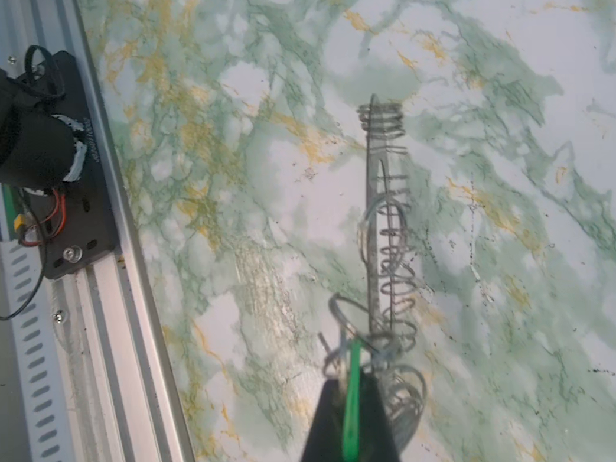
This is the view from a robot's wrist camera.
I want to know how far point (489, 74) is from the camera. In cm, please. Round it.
The depth is 28 centimeters.
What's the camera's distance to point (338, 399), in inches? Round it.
I'd estimate 4 inches.
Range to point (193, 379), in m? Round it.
Close to 0.32 meters.
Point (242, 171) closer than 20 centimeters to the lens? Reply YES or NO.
NO
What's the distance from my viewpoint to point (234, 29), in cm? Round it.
It's about 34 centimeters away.
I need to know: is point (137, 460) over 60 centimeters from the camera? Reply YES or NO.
NO
